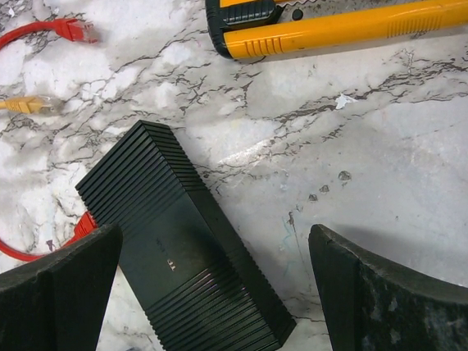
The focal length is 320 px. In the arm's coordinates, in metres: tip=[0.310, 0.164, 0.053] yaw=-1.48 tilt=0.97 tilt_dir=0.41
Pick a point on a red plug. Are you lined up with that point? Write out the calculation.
Red plug: at (71, 29)
Spot straight below the gripper: (245, 226)
Gap right in the picture ~ -0.118 m
Gap up in the picture ~ 0.135 m
Picture right, in the arm's axes = (cos(yaw), sin(yaw)) = (cos(-1.48), sin(-1.48)) = (0.091, -0.996)
Picture up, in the arm's axes = (-sin(yaw), cos(yaw)) = (0.996, 0.091)
Move = gap right * picture right + gap up * picture up = -0.118 * (0.091, -0.996) + 0.135 * (0.996, 0.091) = (0.124, 0.130) m
Goal = tip + move = (0.310, 0.164) + (0.124, 0.130) = (0.434, 0.294) m
Length of the move = sqrt(0.124**2 + 0.130**2) = 0.180 m
Lined up (within 0.02 m)? 0.180 >= 0.02, so no
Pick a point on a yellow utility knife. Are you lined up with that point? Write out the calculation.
Yellow utility knife: at (252, 24)
Spot straight below the gripper: (245, 226)
Gap right in the picture ~ 0.014 m
Gap up in the picture ~ 0.103 m
Picture right, in the arm's axes = (cos(yaw), sin(yaw)) = (cos(-1.48), sin(-1.48)) = (0.091, -0.996)
Picture up, in the arm's axes = (-sin(yaw), cos(yaw)) = (0.996, 0.091)
Move = gap right * picture right + gap up * picture up = 0.014 * (0.091, -0.996) + 0.103 * (0.996, 0.091) = (0.104, -0.005) m
Goal = tip + move = (0.310, 0.164) + (0.104, -0.005) = (0.414, 0.159) m
Length of the move = sqrt(0.104**2 + (-0.005)**2) = 0.104 m
Lined up (within 0.02 m)? 0.104 >= 0.02, so no
